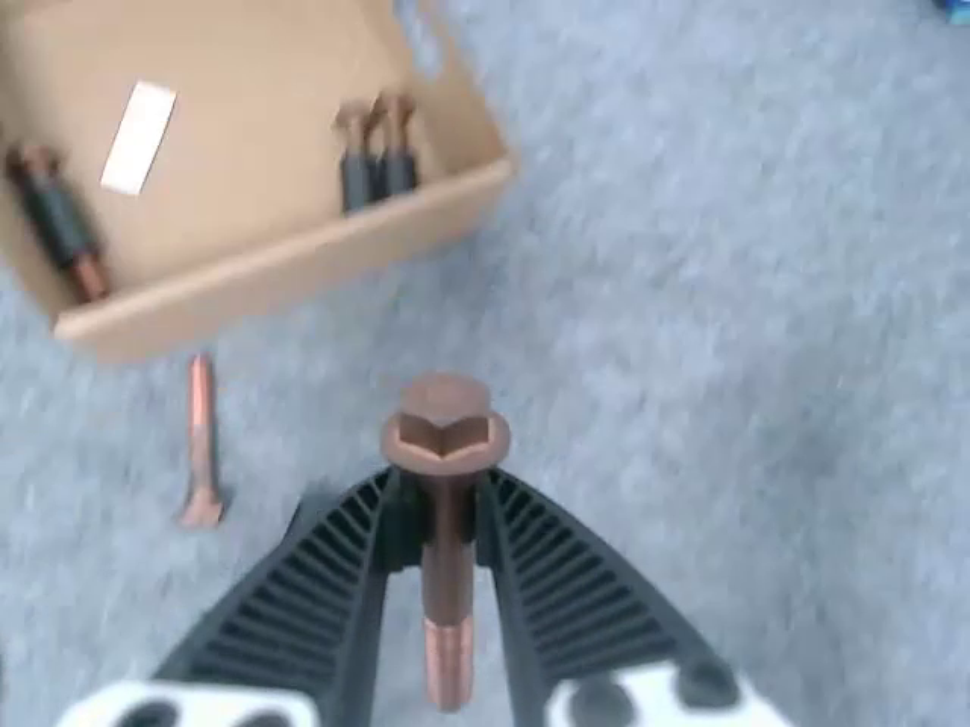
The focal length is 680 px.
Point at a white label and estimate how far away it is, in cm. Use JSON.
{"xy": [138, 118], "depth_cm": 32.1}
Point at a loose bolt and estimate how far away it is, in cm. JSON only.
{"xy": [200, 439], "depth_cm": 29.9}
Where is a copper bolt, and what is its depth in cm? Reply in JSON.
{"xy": [443, 443], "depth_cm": 11.9}
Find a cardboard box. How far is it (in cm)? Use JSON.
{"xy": [287, 261], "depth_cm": 26.3}
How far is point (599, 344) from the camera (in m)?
0.355
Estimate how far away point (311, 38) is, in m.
0.352
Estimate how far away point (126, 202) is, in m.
0.313
